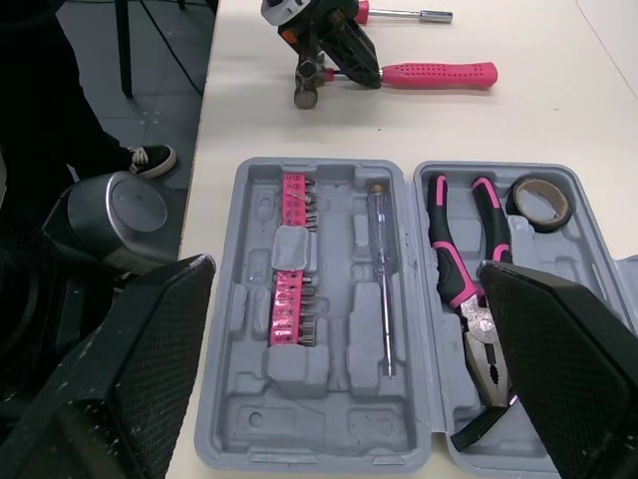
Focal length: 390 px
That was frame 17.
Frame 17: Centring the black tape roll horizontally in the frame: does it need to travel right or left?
left

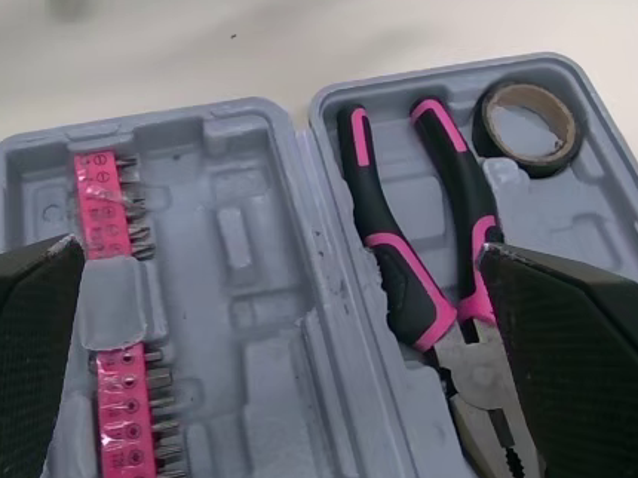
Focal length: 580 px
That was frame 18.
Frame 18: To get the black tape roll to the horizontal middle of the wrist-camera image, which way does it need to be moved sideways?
left

